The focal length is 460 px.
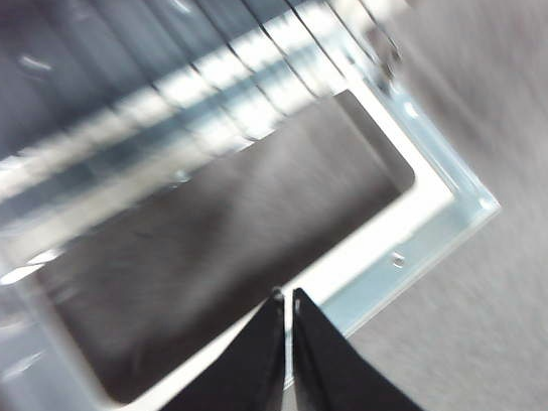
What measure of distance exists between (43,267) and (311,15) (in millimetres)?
232

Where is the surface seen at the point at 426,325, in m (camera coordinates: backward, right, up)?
(-0.310, 0.103, -0.082)

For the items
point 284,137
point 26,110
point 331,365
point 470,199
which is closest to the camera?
point 331,365

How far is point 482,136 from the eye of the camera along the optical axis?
1.199ft

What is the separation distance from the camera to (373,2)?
321 millimetres

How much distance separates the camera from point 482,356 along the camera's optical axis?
31.1 cm

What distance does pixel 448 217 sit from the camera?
0.949 ft

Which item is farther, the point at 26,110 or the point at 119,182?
the point at 119,182

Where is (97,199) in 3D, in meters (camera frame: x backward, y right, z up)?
(-0.292, -0.111, 0.004)

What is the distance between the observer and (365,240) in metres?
0.275

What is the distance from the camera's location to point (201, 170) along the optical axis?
0.310 metres

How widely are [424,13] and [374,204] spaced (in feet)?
0.613

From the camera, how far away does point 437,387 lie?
0.299m

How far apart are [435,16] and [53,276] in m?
0.359

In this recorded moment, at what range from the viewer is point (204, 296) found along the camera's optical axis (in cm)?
28.8

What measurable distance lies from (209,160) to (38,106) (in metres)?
0.105

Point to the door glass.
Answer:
(213,243)
